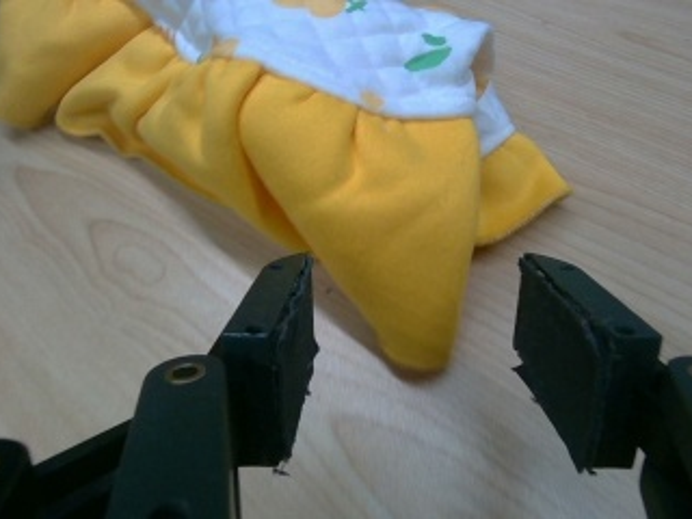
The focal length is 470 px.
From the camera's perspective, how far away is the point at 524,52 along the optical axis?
219mm

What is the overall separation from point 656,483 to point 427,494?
0.068m

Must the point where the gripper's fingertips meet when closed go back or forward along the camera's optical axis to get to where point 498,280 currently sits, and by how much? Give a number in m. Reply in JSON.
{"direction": "forward", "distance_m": 0.042}

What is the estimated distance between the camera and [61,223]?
0.192 meters

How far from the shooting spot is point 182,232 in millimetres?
182

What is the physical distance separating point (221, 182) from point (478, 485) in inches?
4.61

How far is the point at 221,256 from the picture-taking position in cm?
17.3

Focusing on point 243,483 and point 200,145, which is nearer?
point 243,483

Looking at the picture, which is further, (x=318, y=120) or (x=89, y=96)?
(x=89, y=96)

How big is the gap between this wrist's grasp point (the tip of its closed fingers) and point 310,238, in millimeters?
39

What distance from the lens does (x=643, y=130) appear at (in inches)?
7.17

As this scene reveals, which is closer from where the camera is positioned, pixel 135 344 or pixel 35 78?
pixel 135 344

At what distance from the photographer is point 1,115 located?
22.1cm

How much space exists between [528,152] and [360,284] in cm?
8.3

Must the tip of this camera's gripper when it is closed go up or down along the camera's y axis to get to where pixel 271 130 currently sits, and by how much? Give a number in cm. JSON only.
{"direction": "up", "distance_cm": 4.3}

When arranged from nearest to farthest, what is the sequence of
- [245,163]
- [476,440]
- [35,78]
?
[476,440]
[245,163]
[35,78]

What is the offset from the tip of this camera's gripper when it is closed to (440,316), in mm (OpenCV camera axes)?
(10, 9, 18)

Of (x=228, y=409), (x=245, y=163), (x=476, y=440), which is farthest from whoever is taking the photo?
(x=245, y=163)

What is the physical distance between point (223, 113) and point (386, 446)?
4.23 inches

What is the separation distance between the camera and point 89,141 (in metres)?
0.219

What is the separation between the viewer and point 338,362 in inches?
5.68

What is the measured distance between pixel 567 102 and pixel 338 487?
0.177 m

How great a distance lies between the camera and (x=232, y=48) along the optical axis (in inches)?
5.94

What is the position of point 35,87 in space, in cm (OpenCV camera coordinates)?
(-13.2, -7.4, 20.8)

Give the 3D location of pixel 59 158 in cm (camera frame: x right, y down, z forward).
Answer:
(-12.6, -4.5, 21.5)

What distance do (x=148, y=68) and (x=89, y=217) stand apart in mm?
63

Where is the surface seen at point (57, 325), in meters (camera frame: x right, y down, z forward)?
(-0.098, 0.022, 0.165)
